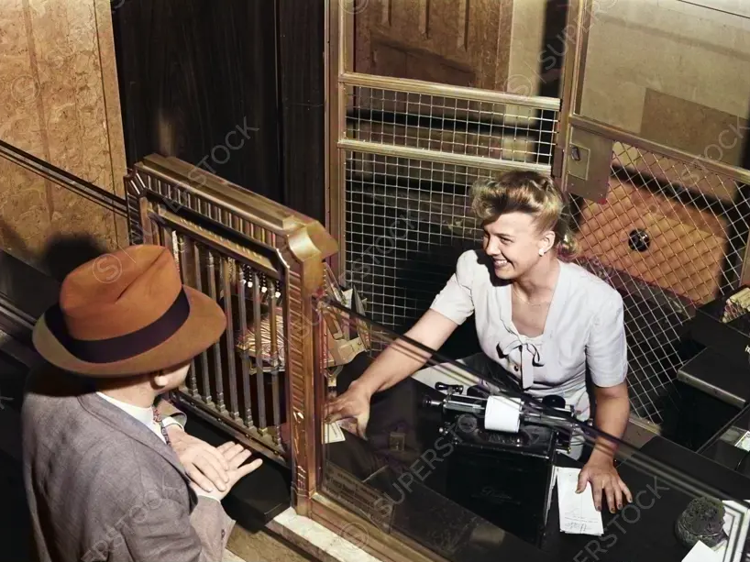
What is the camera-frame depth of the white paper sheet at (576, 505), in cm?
274.8
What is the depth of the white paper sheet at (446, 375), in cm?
252.7
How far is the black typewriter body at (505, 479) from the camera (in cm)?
266.6
